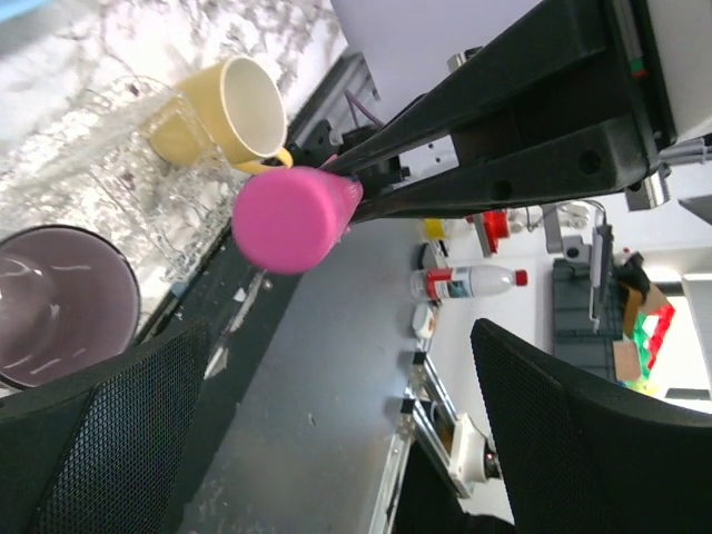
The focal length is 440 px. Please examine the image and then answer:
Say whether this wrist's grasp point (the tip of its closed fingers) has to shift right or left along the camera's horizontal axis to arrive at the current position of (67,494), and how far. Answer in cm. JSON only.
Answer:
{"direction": "left", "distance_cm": 4.6}

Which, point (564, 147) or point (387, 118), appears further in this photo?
point (387, 118)

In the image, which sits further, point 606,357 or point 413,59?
point 606,357

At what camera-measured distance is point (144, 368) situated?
104mm

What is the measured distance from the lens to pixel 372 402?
73.1 centimetres

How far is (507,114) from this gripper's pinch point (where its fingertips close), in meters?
0.111

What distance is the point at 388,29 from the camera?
734 millimetres

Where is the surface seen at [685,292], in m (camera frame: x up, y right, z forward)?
(-0.123, 2.042, 2.697)

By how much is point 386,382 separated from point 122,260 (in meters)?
0.593

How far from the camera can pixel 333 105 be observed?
0.688 m

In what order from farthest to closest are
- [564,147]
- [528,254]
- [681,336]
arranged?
[528,254] → [681,336] → [564,147]

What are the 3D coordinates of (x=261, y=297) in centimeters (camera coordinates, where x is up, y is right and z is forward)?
(-2.9, -11.3, 50.4)

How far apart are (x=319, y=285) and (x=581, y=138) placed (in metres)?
0.498

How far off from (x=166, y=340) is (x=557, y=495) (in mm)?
101

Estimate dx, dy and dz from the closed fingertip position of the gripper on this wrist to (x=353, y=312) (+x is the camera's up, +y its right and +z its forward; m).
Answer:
(-0.044, -0.004, 0.542)

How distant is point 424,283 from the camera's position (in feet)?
2.969

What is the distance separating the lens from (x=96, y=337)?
0.883 ft

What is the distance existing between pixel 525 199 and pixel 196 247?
1.105 ft

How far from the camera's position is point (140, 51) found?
0.385 meters

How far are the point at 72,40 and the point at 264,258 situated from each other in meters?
0.341

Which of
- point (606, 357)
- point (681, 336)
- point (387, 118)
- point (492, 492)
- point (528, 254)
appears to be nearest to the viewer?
point (387, 118)

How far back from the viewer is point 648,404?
0.076 metres

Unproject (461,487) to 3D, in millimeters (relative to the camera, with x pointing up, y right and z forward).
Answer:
(-505, 238, 1015)

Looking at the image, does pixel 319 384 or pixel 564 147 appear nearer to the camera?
pixel 564 147

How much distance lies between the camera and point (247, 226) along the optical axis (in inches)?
4.53

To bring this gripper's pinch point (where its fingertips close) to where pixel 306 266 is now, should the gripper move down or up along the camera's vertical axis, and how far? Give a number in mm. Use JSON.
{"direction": "up", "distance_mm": 20}

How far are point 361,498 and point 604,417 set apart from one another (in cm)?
68.9
